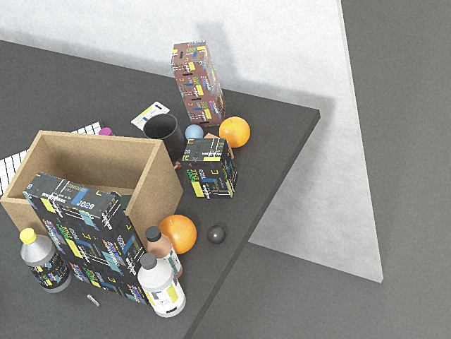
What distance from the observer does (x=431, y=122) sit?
10.208 feet

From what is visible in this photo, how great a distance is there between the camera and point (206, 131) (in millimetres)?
2005

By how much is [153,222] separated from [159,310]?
0.19 m

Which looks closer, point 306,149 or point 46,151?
point 46,151

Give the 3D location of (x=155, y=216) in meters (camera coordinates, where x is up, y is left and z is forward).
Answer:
(-0.098, 0.146, 1.773)

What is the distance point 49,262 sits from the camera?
172.7cm

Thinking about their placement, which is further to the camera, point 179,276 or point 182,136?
point 182,136

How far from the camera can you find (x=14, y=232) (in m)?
1.93

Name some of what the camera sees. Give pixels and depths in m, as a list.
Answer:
- card [149, 113]: 2.089 m

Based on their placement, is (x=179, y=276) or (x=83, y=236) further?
(x=179, y=276)

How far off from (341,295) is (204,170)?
3.582 feet

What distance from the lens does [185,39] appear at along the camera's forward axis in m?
2.25

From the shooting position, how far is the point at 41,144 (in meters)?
1.87

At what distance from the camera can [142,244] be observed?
172.8 centimetres

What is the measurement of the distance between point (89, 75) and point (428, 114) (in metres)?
1.43

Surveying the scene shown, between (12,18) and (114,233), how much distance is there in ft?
4.16

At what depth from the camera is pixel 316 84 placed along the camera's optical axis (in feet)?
7.00

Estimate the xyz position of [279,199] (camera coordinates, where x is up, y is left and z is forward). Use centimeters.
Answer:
(-9.3, -16.7, 263.4)
